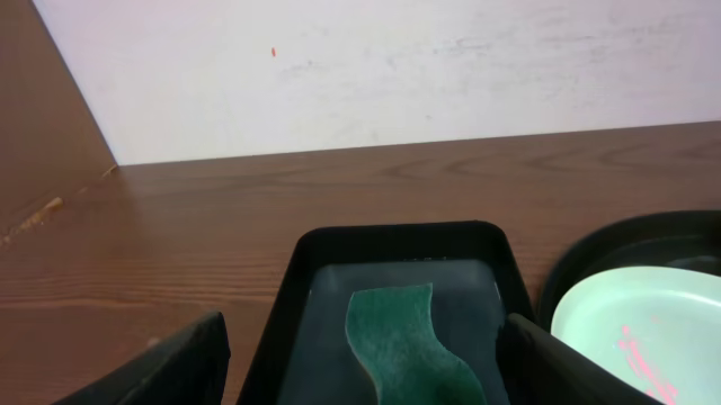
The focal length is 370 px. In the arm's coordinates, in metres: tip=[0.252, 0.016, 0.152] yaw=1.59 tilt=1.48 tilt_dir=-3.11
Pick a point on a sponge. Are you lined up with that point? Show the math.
Sponge: pixel (401, 336)
Going straight down, the gripper lands: below the image
Gap right in the image ~ 0.012 m
Gap up in the image ~ 0.105 m
Image right, in the arm's axes = (cos(yaw), sin(yaw)) = (cos(1.59), sin(1.59)) = (-0.019, 1.000)
Image up, in the arm's axes = (-sin(yaw), cos(yaw)) = (-1.000, -0.019)
Move = gap right * image right + gap up * image up = 0.012 * (-0.019, 1.000) + 0.105 * (-1.000, -0.019) = (-0.105, 0.010) m
Goal = tip + move = (0.252, 0.016) + (-0.105, 0.010) = (0.147, 0.026) m
Length of the move = sqrt((-0.105)**2 + 0.010**2) = 0.105 m
Lined up (within 0.02 m)? 0.105 >= 0.02, so no
